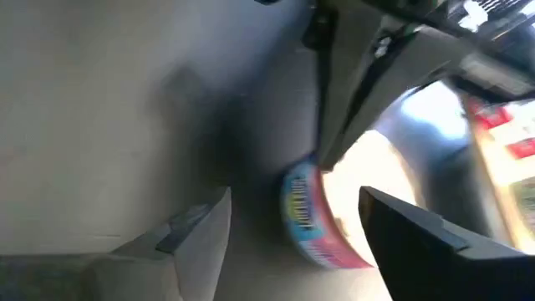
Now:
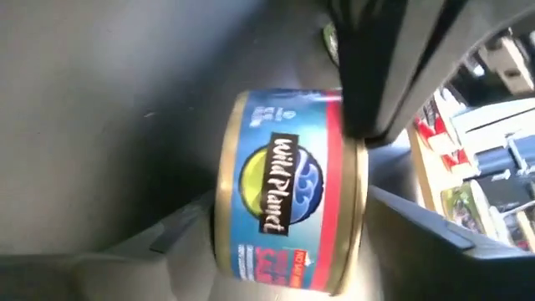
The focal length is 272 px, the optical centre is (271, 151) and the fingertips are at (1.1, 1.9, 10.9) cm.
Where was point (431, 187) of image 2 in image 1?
[496, 181]
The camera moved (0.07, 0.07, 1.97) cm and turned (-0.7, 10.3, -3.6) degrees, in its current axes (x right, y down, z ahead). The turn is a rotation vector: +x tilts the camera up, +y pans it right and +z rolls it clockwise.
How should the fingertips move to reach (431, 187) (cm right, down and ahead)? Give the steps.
Match in image 1: (496, 181)
Lens distortion: small, but there's too little parallax to triangulate reliably
Depth by eye ~ 31.3 cm
Right of the camera ~ 18.6 cm
Down from the camera ~ 4.2 cm
Offset = (right, down, depth) - fingertips = (18.6, 4.2, 31.3) - (1.1, 1.9, 10.9) = (17.5, 2.3, 20.4) cm
Is that point where the fingertips would close? no
